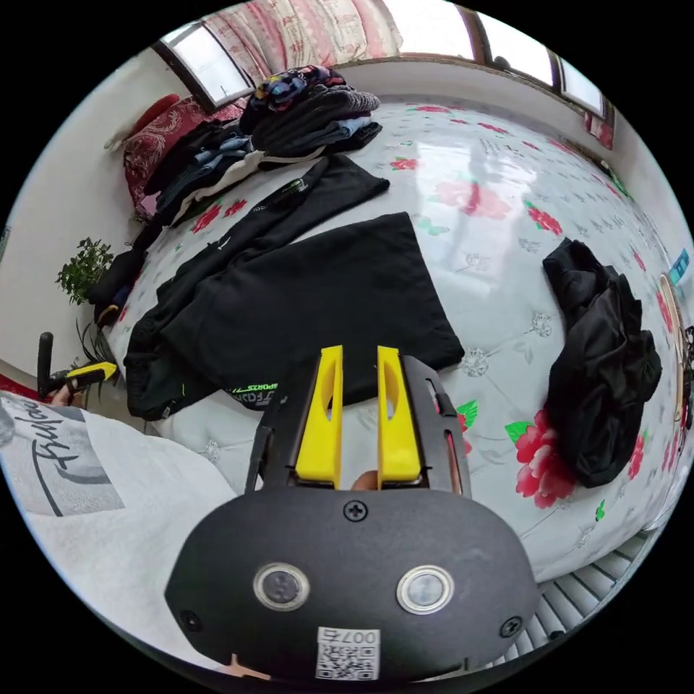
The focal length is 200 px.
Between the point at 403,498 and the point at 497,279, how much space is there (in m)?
0.352

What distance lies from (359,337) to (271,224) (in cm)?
36.0

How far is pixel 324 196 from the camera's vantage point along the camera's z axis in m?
0.402

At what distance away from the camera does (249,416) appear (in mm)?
296

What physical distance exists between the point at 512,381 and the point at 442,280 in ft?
0.588

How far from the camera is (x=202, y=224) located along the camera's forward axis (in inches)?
23.56

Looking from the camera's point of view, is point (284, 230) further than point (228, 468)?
Yes

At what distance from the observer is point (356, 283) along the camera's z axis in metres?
0.304

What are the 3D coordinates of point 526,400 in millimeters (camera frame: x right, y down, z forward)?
(245, 65, 206)

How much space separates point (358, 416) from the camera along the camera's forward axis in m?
0.254

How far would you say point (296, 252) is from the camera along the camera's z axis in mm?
318

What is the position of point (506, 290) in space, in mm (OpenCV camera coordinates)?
(254, -97, 254)

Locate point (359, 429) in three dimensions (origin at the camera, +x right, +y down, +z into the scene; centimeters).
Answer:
(1.8, 9.8, 24.8)

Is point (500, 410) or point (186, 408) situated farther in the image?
point (186, 408)

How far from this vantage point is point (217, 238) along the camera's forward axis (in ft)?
1.644

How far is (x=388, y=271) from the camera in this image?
0.971 ft

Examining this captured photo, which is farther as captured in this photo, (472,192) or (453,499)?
(472,192)

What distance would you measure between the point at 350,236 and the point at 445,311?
19.6 cm

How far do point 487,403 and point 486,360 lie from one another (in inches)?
2.27

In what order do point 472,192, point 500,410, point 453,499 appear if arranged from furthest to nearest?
point 472,192, point 500,410, point 453,499

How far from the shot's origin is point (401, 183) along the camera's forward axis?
378 millimetres

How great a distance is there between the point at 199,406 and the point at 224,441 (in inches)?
3.71

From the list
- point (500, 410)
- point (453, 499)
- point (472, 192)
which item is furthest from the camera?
point (472, 192)
